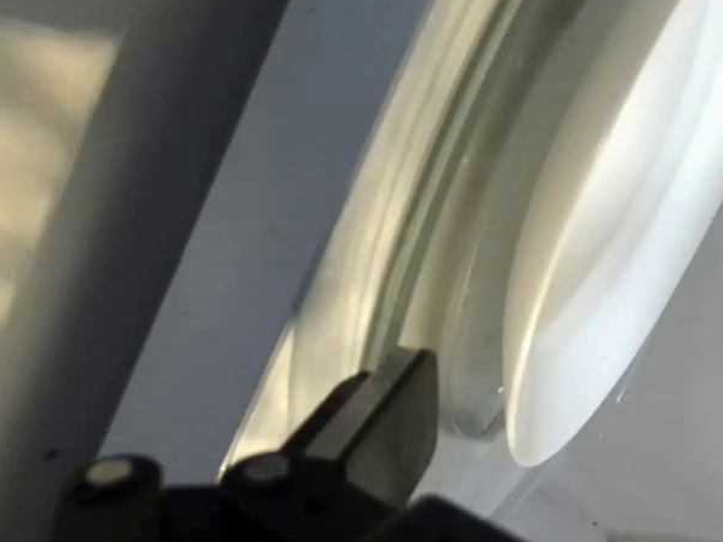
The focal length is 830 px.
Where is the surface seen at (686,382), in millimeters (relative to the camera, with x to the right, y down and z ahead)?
(150, 52, 368)

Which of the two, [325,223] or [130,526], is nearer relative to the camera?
[130,526]

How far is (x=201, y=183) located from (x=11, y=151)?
43 mm

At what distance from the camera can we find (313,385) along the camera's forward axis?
16.2 cm

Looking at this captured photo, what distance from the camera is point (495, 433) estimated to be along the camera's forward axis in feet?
0.850

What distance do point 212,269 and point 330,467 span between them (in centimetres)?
5.7

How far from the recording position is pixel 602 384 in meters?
0.278

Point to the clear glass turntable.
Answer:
[482, 213]

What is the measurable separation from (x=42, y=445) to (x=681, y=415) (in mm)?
286

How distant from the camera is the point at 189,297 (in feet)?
0.521

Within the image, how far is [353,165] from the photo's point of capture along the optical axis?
0.472 ft

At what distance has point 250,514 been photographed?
10.4 cm

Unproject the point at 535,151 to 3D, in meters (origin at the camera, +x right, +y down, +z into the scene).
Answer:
(0.038, -0.026, 0.176)

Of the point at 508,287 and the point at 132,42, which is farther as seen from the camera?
the point at 508,287

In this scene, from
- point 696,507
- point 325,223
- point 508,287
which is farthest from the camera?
point 696,507

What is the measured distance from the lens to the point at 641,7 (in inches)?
6.71

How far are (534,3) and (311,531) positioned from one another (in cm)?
10.7

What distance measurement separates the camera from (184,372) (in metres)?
0.159
